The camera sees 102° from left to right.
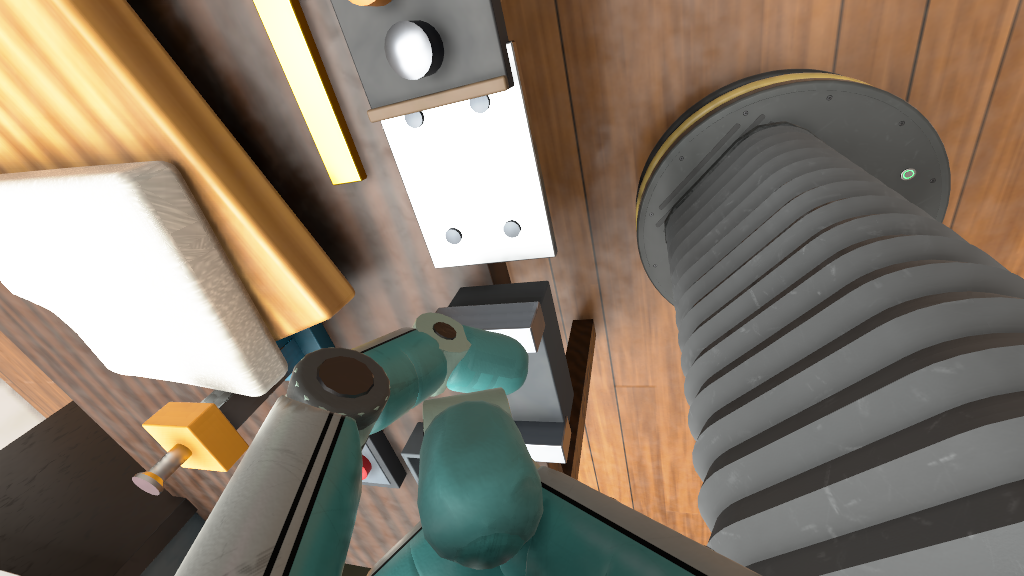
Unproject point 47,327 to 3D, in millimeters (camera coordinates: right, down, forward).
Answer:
(-810, 69, 724)

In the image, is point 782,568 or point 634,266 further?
point 634,266

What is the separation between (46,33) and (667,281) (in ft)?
3.241

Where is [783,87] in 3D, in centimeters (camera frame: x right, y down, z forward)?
(47.2, -34.8, 72.1)

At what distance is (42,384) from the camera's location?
2.755 meters

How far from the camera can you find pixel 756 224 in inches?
22.28

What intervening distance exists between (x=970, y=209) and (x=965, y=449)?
3.677 feet

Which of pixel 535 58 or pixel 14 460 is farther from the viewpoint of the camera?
pixel 14 460

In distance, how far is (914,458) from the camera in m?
0.247

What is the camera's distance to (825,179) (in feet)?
1.703

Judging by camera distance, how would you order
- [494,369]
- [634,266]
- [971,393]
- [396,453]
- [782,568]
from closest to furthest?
[494,369], [971,393], [782,568], [396,453], [634,266]

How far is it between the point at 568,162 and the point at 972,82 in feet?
2.739

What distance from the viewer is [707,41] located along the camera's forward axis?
912mm

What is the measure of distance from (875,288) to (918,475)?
0.159 m

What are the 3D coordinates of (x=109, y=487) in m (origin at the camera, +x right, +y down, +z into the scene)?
(-1.070, 0.531, 1.104)

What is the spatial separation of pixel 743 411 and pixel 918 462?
14.2cm

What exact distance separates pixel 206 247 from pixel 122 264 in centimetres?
7.6

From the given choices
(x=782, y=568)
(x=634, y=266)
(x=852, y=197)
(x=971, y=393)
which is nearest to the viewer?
(x=971, y=393)

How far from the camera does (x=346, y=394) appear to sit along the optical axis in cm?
7.5

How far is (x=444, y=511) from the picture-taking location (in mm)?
53

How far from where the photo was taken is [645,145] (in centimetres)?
105.7

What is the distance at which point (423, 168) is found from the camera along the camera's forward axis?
1.226 feet

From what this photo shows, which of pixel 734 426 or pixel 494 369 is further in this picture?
pixel 734 426
